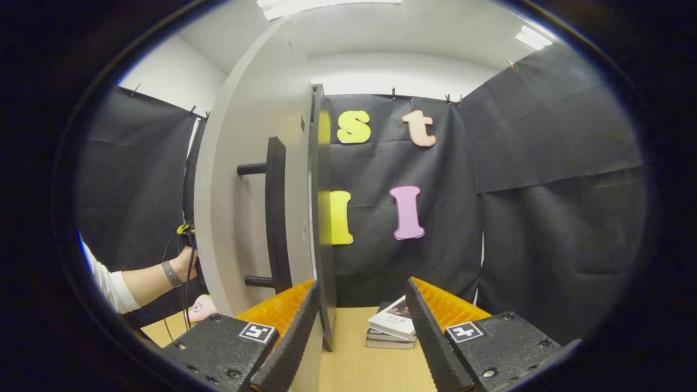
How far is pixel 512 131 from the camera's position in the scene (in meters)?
0.582

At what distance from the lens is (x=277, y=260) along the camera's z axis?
125 millimetres

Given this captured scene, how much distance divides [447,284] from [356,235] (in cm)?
59.9

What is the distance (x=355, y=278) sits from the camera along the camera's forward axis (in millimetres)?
896

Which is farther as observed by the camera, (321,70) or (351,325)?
(321,70)

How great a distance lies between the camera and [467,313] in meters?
0.071

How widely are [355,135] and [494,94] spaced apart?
0.834 meters

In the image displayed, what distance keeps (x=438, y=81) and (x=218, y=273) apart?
154.2 centimetres

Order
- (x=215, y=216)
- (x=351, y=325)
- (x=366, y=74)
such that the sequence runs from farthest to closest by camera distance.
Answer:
(x=366, y=74), (x=351, y=325), (x=215, y=216)

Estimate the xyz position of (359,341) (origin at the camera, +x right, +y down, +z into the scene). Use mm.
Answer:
(29, 615, 517)

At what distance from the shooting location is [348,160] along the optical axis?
98.3 cm

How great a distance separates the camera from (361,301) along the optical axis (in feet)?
2.897

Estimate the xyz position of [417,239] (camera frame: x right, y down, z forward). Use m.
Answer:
(0.349, 0.249, 0.891)

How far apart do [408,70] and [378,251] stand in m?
1.388

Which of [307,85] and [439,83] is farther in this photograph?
[439,83]

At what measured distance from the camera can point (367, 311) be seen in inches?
31.60

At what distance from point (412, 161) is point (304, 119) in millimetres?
709

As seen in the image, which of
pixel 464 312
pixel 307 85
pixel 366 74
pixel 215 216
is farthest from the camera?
pixel 366 74

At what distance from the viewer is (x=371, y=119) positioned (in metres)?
1.022

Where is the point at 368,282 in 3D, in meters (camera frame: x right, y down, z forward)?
(0.097, 0.506, 0.890)

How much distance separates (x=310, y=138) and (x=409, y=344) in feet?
2.535

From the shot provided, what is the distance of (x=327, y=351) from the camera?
0.458 m

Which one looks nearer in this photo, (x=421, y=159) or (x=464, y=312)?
(x=464, y=312)
